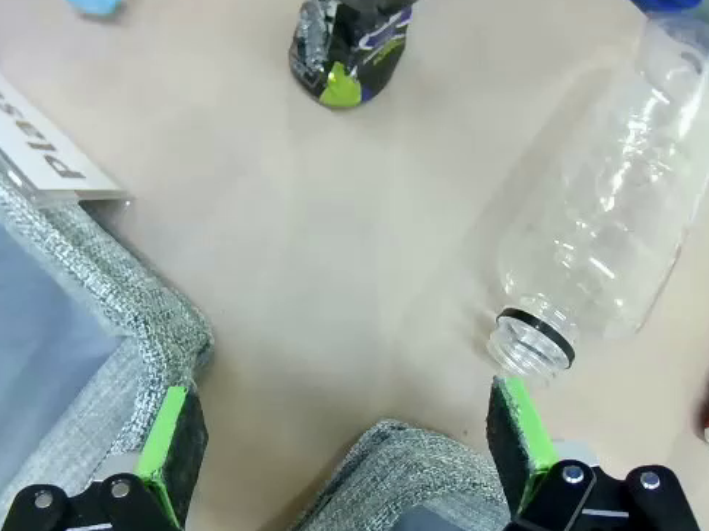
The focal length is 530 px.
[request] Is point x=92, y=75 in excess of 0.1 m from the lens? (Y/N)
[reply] Y
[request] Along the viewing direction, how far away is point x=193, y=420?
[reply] 0.128 m
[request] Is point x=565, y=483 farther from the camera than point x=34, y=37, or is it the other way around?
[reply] point x=34, y=37
